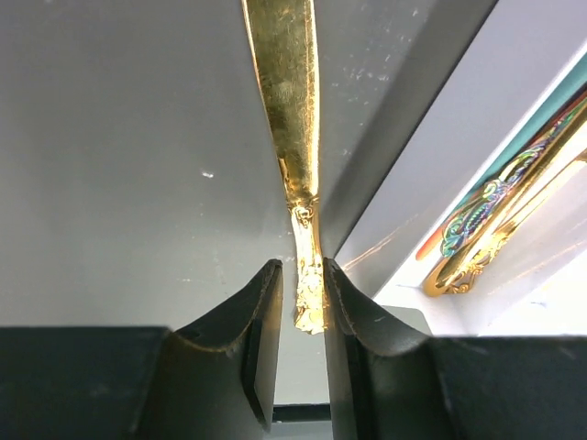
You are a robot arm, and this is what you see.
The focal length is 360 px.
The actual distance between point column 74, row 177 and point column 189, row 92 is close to 0.055 metres.
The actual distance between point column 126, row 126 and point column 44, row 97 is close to 0.024 metres.
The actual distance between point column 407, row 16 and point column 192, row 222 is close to 0.108 metres.
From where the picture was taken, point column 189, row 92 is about 0.112 metres away.
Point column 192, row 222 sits 0.151 metres from the camera.
